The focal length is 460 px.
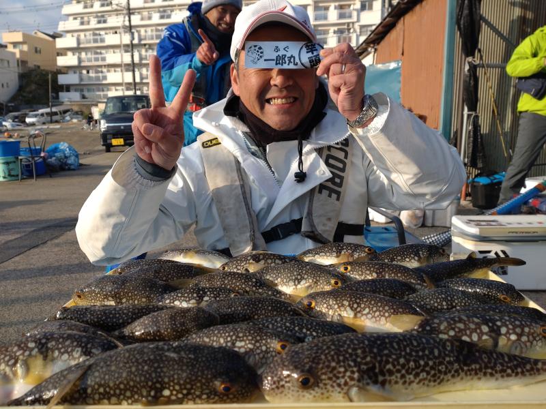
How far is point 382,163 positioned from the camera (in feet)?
7.98

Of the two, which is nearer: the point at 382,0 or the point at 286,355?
the point at 286,355

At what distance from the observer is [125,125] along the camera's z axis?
1928 cm

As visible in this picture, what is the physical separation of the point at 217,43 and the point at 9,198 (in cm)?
829

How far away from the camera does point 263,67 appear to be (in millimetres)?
2564

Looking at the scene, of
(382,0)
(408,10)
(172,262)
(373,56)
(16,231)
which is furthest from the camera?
(382,0)

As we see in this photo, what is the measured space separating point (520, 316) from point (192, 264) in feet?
4.75

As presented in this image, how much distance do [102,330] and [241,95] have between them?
1665mm

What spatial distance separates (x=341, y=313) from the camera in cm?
169

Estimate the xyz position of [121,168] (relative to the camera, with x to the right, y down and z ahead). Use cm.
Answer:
(-69, -16, 210)

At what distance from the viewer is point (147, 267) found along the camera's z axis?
2.17m

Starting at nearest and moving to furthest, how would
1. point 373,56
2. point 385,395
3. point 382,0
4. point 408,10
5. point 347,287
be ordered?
point 385,395, point 347,287, point 408,10, point 373,56, point 382,0

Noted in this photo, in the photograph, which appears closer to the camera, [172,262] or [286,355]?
[286,355]

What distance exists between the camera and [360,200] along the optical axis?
2.93 m

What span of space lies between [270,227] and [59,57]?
81012 millimetres

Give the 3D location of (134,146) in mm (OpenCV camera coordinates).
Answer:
(-611, -257, 2033)

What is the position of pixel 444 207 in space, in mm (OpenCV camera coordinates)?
(1008, 18, 2713)

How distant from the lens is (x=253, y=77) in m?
2.65

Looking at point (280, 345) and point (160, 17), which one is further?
point (160, 17)

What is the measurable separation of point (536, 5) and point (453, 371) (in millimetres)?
8153

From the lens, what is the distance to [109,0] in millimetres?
66250

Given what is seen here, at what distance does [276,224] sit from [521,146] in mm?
4572

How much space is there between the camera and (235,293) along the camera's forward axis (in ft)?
6.19
